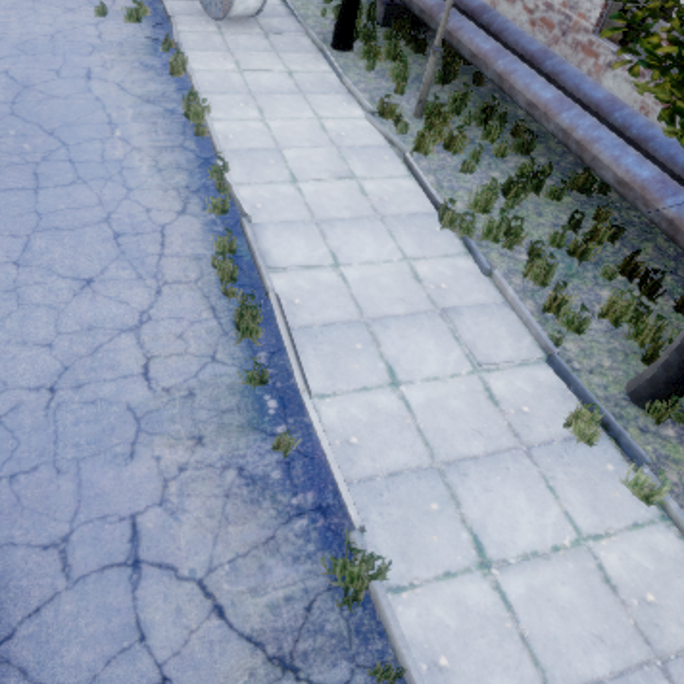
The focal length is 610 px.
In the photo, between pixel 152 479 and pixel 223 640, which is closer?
pixel 223 640

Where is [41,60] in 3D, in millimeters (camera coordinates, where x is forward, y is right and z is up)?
(10558, -5569, 5216)

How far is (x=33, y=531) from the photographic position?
498 cm

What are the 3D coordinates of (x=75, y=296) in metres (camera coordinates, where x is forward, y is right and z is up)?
(6.78, -3.04, 0.53)

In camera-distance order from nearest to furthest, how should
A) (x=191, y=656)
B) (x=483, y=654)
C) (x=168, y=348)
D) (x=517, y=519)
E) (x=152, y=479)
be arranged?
1. (x=191, y=656)
2. (x=483, y=654)
3. (x=152, y=479)
4. (x=517, y=519)
5. (x=168, y=348)

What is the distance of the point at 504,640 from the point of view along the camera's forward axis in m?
5.18

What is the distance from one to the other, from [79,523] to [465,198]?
723 cm

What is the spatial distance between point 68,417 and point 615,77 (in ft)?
40.9

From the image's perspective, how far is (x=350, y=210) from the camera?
29.3 feet

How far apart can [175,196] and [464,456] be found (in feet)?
17.1

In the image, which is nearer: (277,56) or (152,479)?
(152,479)

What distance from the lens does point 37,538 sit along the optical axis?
4951mm

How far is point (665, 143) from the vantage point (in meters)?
9.39

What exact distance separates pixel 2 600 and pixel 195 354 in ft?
9.19

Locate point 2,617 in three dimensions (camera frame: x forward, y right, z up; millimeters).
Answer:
(4538, -2495, -1996)

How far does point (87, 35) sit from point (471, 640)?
1238 cm

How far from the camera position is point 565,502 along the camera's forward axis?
6174 mm

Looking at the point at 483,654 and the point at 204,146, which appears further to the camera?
the point at 204,146

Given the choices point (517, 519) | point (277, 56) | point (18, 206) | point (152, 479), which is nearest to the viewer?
point (152, 479)

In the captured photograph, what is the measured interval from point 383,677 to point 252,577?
120 centimetres

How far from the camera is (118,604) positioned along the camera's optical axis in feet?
15.6

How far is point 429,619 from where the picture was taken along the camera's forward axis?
17.0ft

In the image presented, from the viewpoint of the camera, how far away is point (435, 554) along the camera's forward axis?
18.2 ft
